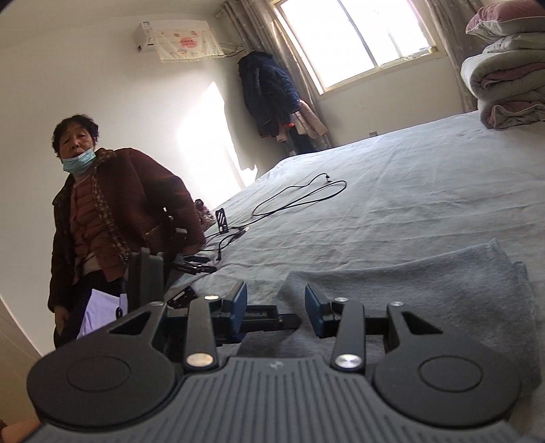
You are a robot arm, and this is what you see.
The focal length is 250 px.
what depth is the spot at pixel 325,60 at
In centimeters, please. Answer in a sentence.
The estimated depth of the spot at pixel 325,60 from the camera is 232.4 cm.
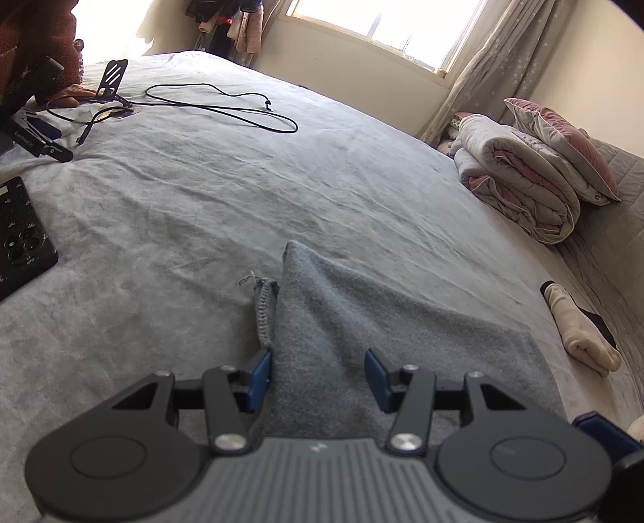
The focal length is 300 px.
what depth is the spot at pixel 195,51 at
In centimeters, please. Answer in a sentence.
The estimated depth of the spot at pixel 195,51 from the camera is 115.4 cm.
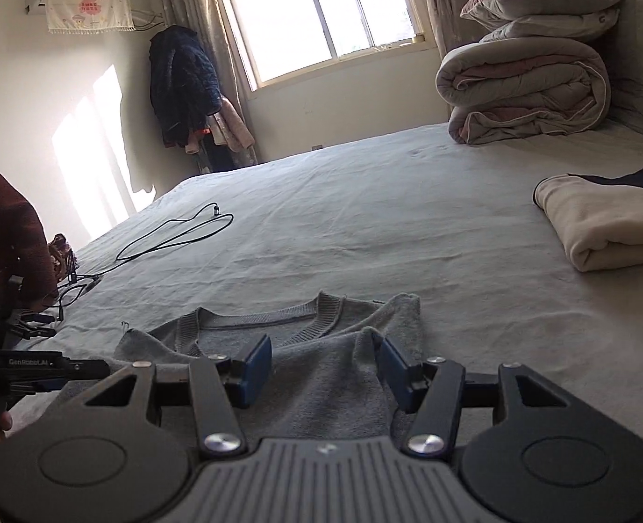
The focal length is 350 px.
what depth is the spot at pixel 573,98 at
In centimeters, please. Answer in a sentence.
The estimated depth of the spot at pixel 573,98 from the camera is 66.0 cm.
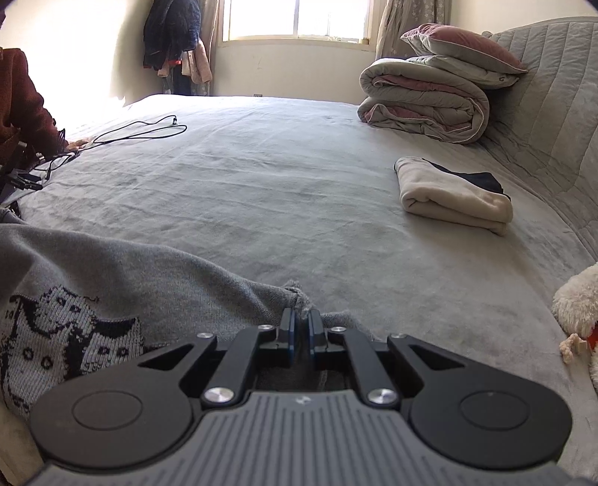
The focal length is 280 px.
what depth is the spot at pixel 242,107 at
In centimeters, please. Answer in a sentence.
The estimated depth of the spot at pixel 242,107 from the camera is 111.3 cm.
